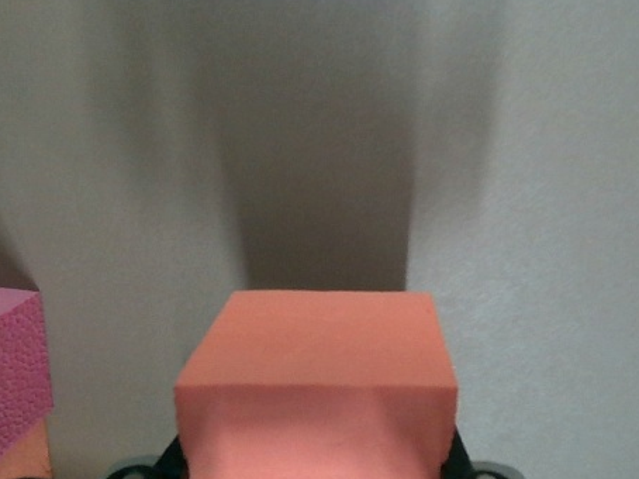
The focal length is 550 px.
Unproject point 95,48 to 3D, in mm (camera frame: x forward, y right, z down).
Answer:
(206, -82, -70)

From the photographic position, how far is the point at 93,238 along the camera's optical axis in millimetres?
230

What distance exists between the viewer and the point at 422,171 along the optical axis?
0.201 m

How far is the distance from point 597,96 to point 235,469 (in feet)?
0.544

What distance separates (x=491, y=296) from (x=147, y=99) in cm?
15.2

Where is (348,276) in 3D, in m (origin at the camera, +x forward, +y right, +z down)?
(0.218, 0.012, 0.015)

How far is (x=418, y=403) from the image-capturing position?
0.115 meters

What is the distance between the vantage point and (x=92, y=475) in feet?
0.882

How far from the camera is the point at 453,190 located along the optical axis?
20.1 cm

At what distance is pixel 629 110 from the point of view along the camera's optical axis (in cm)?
18.3

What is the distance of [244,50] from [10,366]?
157mm

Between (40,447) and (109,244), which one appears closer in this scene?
(109,244)

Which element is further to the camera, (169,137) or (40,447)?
(40,447)

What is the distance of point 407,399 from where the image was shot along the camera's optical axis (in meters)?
0.115

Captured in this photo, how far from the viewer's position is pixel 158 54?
203mm

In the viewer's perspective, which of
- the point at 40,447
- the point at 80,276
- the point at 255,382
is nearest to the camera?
the point at 255,382

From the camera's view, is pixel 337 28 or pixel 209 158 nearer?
pixel 337 28

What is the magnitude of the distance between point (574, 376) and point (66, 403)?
8.87 inches

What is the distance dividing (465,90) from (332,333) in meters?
0.103

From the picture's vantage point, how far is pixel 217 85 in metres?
0.203

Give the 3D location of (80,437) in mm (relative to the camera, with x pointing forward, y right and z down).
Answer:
(262, -111, 93)

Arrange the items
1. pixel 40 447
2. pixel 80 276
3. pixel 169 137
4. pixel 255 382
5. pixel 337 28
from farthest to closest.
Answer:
pixel 40 447 → pixel 80 276 → pixel 169 137 → pixel 337 28 → pixel 255 382

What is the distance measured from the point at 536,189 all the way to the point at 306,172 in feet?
0.283
